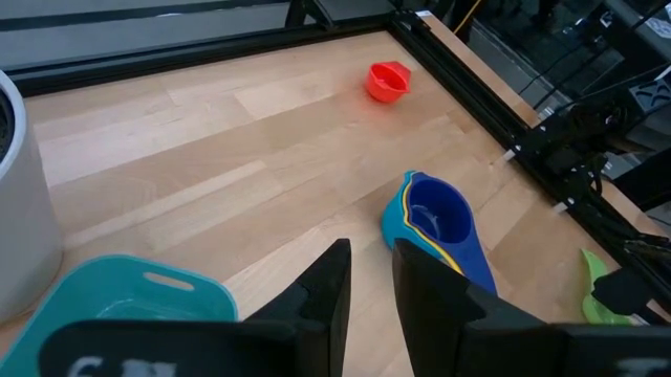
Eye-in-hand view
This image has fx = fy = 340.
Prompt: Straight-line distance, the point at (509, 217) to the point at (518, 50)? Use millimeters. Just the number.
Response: 2812

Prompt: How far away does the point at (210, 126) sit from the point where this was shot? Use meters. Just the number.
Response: 0.366

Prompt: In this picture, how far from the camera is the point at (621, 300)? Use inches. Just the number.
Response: 15.0

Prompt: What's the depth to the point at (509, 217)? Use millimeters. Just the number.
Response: 459

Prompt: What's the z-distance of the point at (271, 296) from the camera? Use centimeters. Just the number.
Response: 29.5

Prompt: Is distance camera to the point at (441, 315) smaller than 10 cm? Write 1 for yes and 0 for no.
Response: 1

